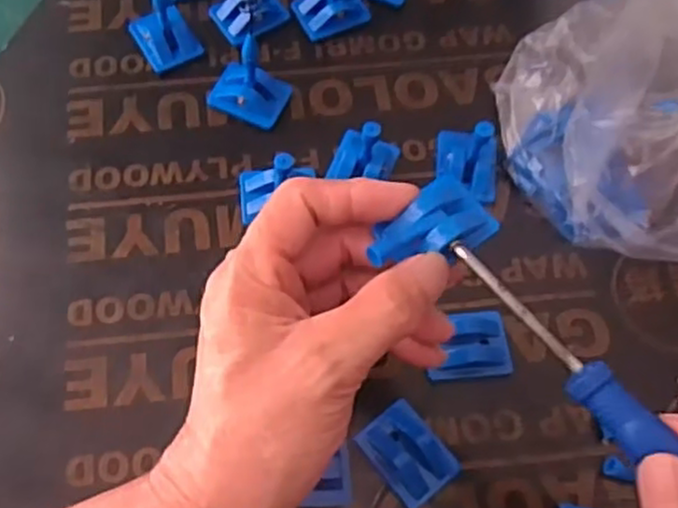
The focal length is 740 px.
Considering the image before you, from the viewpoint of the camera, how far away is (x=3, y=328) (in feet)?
1.228

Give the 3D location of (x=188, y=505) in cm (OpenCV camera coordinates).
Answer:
(-5.6, 9.2, 27.0)

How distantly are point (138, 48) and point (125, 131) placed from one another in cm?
6.0

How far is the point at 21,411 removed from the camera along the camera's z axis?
1.183ft

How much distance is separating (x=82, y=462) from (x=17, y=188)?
0.162m

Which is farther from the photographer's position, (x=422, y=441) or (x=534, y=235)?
(x=534, y=235)

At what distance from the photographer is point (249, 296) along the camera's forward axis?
0.936 feet

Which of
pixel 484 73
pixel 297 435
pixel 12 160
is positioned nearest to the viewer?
pixel 297 435

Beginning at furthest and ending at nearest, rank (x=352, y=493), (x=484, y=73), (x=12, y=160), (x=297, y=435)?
(x=484, y=73) > (x=12, y=160) > (x=352, y=493) > (x=297, y=435)

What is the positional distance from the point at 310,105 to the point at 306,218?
167mm

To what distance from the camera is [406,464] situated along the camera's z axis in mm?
368

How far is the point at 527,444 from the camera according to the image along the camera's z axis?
1.283 ft

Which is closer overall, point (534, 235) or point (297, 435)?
point (297, 435)

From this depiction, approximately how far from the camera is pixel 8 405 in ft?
1.184

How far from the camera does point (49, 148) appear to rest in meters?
0.421

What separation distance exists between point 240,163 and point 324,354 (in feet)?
0.617

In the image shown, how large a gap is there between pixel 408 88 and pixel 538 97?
7.7 centimetres

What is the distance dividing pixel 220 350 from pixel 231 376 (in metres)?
0.012

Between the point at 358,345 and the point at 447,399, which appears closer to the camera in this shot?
the point at 358,345

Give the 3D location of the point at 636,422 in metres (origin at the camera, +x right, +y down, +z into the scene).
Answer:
(0.106, 0.061, 0.287)

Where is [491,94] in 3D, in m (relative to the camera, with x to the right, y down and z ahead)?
(0.093, -0.100, 0.471)

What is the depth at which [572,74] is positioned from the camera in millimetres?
442

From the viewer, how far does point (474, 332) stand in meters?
0.404
